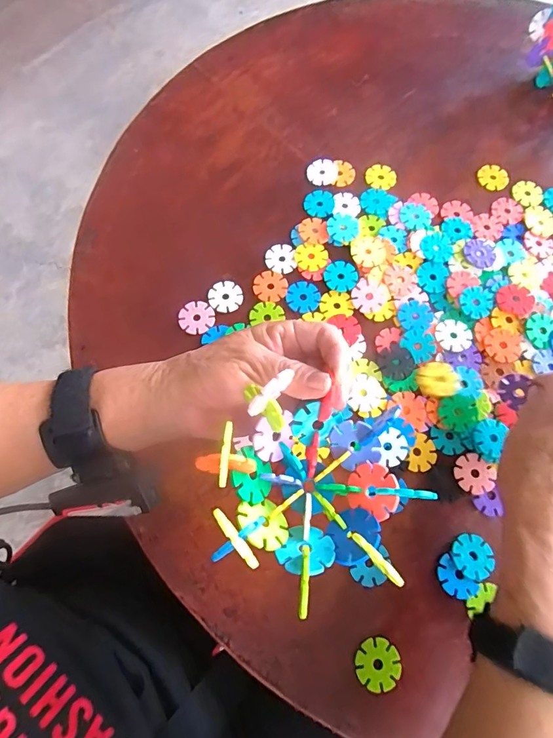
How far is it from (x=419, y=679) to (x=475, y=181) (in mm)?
454

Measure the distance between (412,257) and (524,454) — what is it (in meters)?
0.214

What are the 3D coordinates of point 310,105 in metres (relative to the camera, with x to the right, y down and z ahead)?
(0.038, -0.297, 0.465)

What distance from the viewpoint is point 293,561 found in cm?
21.9

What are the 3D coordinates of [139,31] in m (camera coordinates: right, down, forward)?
(-0.394, -0.968, 1.187)

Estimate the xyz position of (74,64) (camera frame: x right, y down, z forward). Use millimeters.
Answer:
(-563, -847, 1151)

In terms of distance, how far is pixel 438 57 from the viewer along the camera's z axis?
0.492 metres

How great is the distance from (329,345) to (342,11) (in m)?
0.503

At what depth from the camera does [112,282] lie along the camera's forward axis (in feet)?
1.287

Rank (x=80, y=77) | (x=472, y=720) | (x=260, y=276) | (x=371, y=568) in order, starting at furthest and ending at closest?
(x=80, y=77) > (x=260, y=276) > (x=371, y=568) > (x=472, y=720)

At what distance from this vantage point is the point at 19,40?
1.199 m

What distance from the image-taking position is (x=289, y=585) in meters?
0.302

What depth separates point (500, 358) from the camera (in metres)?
0.361

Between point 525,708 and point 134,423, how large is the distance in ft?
0.838

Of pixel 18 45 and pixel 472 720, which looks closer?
pixel 472 720

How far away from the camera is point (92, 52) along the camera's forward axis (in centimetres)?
116.4

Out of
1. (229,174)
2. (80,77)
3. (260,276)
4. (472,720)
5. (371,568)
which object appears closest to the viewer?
(472,720)

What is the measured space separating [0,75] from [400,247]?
4.437ft

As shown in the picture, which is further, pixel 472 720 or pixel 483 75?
pixel 483 75

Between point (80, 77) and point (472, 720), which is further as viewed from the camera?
point (80, 77)

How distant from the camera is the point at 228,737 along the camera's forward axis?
0.934ft

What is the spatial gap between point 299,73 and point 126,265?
30.6 centimetres

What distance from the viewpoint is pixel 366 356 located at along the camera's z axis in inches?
14.54
